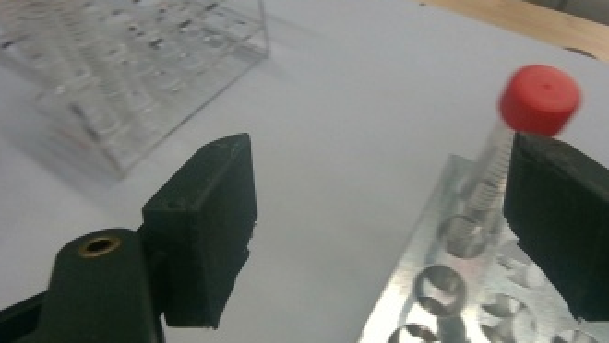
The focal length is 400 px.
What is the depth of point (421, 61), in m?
0.335
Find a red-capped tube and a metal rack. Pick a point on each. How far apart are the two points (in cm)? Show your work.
Red-capped tube: at (534, 109), depth ≈ 11.2 cm
Metal rack: at (478, 312), depth ≈ 13.3 cm
Gap in the image plane ≈ 6.5 cm
Depth gap = 13.3 - 11.2 = 2.1 cm
Total distance = √(gap in the image plane² + depth gap²) = √(6.5² + 2.1²) = 6.8 cm
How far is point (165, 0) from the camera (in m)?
0.260
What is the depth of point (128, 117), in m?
0.242
